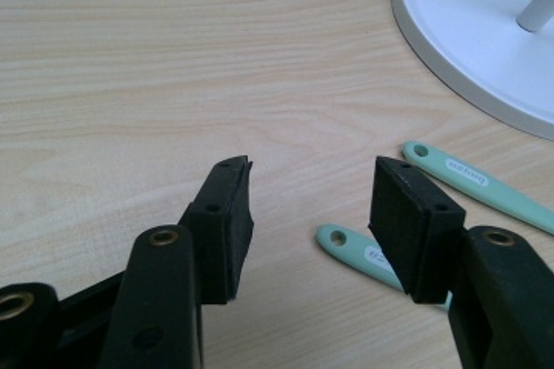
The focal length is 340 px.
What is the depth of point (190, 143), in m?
0.161
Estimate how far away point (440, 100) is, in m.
0.210
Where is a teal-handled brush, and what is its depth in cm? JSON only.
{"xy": [448, 168], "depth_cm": 17.3}
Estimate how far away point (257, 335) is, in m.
0.126
